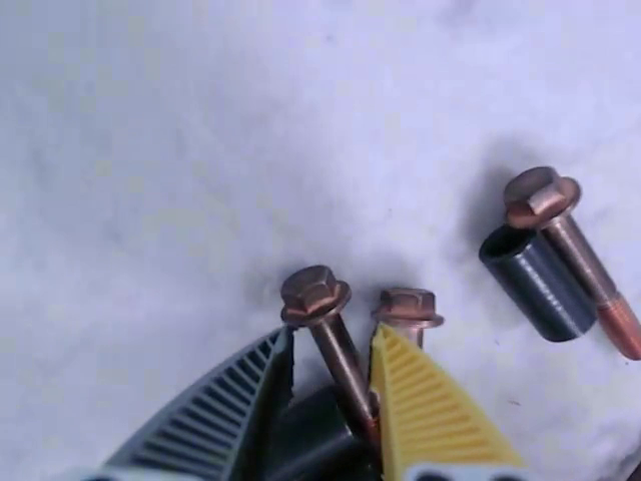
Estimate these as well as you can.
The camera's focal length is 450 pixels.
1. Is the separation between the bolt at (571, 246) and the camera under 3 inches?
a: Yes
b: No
b
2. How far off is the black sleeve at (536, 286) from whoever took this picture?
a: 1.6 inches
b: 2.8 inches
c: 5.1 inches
c
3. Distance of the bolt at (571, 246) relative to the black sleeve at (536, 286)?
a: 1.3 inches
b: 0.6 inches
b
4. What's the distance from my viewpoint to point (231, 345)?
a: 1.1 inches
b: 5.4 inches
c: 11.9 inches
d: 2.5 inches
b
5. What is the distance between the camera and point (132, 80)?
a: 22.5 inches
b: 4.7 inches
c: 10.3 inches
b
